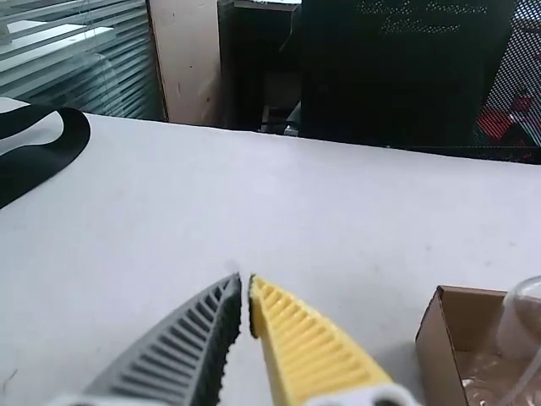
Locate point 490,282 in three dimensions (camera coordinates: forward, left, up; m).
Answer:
(0.295, -0.169, -0.061)

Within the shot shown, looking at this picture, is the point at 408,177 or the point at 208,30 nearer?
the point at 408,177

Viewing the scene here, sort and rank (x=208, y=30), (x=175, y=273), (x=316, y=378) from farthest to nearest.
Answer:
1. (x=208, y=30)
2. (x=175, y=273)
3. (x=316, y=378)

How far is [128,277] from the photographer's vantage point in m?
0.293

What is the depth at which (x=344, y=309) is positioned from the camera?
0.275m

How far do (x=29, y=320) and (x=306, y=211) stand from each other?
23.5 cm

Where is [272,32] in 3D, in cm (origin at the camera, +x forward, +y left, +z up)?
(144.0, -0.6, 64.2)

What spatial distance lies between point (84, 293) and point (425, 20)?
515mm

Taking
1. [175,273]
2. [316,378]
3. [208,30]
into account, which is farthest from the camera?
[208,30]

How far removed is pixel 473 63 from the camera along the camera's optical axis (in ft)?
1.748

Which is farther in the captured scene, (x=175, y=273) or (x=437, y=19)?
(x=437, y=19)

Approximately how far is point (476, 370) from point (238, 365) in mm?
140

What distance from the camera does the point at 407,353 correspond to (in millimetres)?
249

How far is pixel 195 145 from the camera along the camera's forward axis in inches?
17.97

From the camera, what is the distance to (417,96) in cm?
57.8

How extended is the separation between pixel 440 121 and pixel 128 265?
51.2 centimetres

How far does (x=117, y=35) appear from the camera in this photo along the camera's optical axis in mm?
896

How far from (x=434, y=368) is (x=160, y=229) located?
23.6 centimetres

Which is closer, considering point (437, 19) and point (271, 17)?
point (437, 19)

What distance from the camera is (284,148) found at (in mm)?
459

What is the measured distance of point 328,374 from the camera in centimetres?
8.9

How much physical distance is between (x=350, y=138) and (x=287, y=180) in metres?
0.296

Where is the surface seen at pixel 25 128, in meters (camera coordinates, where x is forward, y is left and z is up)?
(0.427, 0.274, 0.083)
